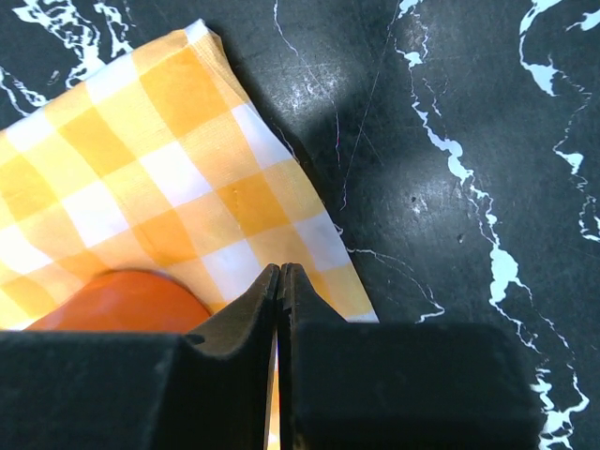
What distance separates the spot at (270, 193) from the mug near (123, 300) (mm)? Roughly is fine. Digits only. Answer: 81
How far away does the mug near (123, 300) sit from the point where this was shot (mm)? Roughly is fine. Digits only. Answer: 162
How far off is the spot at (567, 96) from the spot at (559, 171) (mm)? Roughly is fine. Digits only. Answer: 27
